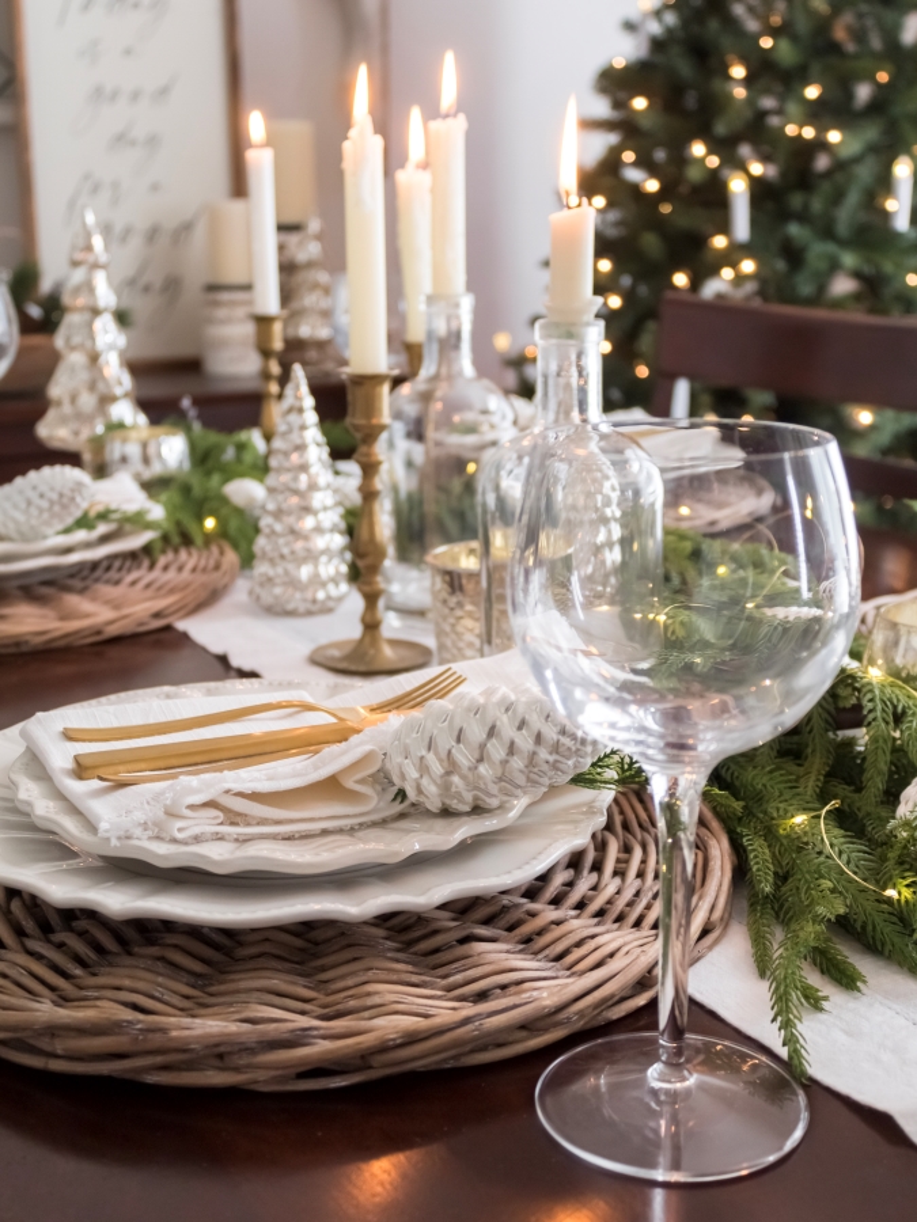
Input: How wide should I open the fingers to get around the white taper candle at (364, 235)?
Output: 0.022 m
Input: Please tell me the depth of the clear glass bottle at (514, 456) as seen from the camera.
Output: 1.134 m
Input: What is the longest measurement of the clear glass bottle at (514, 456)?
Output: 0.177 m
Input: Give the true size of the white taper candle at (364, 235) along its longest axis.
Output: 0.177 m
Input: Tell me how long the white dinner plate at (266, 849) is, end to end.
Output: 0.200 m
